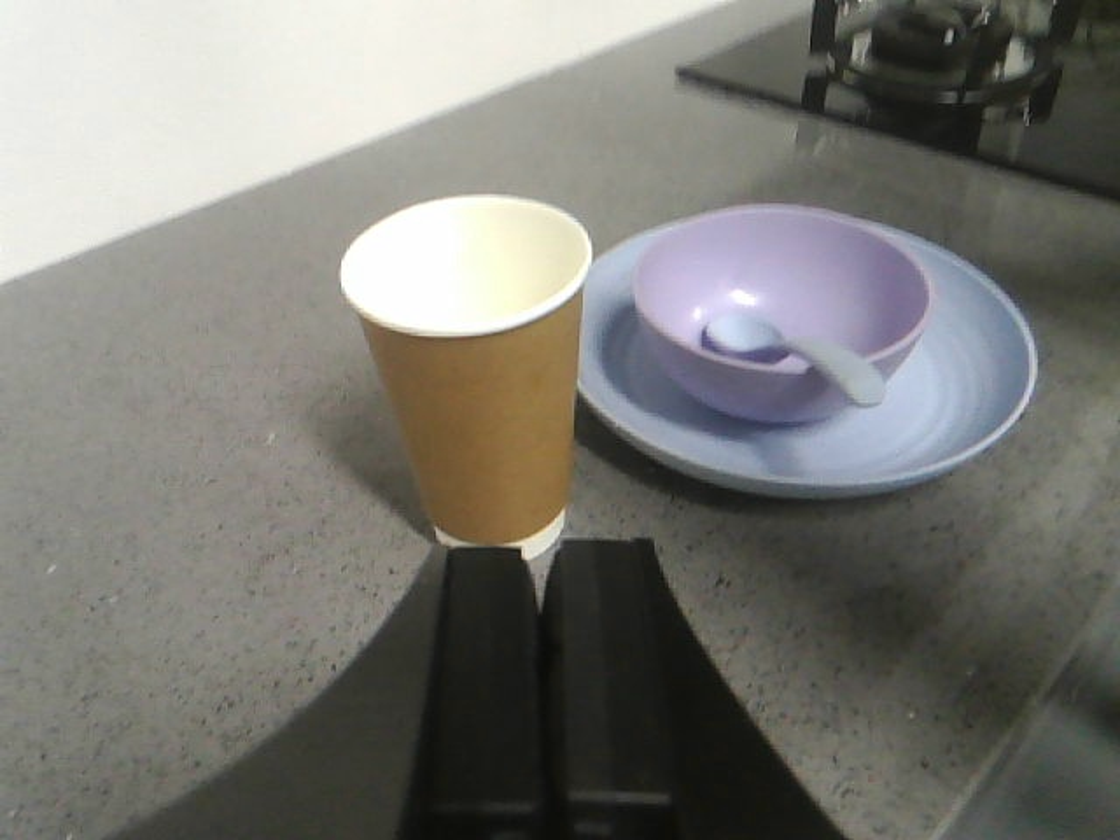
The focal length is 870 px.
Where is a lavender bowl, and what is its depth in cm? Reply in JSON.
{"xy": [811, 270], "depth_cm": 45.2}
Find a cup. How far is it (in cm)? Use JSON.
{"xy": [464, 284], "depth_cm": 34.6}
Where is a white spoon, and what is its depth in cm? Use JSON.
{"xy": [737, 333], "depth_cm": 44.1}
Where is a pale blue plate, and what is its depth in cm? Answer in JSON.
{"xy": [963, 389], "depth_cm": 40.7}
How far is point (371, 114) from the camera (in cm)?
71.1
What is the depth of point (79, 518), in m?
0.399
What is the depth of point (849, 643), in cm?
32.3
